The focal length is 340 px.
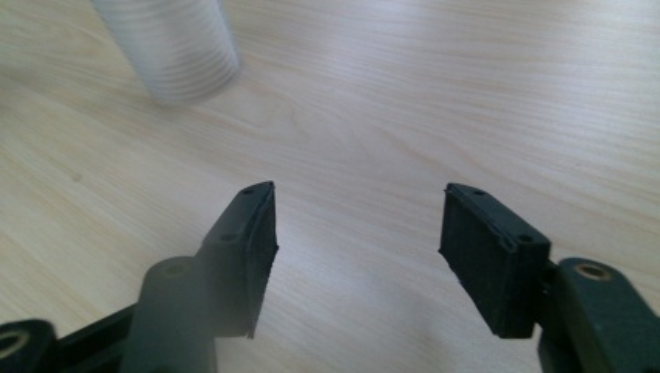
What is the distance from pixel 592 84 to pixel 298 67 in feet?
0.61

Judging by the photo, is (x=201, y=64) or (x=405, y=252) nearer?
(x=405, y=252)

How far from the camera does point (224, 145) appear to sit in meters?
0.20

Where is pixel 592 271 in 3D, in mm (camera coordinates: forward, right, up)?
(66, 52, -17)

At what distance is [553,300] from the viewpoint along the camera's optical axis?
6.8cm

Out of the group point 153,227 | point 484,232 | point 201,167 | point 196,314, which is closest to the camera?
point 196,314

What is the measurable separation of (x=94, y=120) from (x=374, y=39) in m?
0.21

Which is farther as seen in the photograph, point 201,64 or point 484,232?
point 201,64

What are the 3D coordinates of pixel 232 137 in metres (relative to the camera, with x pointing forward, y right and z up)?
(0.204, -0.058, 0.029)

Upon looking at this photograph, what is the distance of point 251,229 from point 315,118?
0.455 ft

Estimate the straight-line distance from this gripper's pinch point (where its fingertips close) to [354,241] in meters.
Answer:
0.05

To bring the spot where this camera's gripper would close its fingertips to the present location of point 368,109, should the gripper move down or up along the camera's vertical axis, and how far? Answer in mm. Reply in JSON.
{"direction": "up", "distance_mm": 53}

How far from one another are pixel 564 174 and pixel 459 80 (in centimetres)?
8.6

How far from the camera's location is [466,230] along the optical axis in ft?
0.29

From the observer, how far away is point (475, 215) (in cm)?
8.3

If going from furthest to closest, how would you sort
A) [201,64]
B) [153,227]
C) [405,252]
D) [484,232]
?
[201,64], [153,227], [405,252], [484,232]

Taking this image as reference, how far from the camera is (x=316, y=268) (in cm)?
14.8

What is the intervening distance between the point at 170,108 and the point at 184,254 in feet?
0.38

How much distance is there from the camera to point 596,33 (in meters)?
0.23

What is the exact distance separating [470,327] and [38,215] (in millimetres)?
223

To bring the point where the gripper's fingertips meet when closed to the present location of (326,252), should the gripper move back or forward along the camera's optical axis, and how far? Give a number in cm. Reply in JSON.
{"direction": "forward", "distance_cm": 4.0}

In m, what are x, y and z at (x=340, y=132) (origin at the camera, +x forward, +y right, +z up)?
(0.197, 0.006, 0.031)

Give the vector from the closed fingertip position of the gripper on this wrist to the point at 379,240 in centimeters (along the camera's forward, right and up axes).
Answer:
(4.1, 1.4, -1.8)

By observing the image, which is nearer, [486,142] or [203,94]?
[486,142]

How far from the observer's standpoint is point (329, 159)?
0.609ft

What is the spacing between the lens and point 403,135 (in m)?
0.19

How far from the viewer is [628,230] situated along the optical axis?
0.14 m
